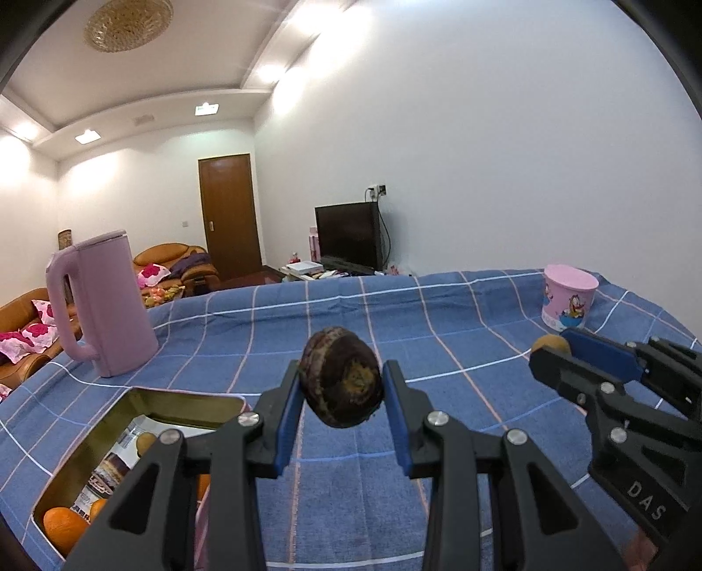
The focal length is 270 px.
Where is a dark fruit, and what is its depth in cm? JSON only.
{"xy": [340, 382], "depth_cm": 10.1}
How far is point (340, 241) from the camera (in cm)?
196.0
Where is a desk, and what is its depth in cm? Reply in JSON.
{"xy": [438, 316], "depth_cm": 39.4}
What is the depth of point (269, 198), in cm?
362.7
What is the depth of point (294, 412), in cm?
9.1
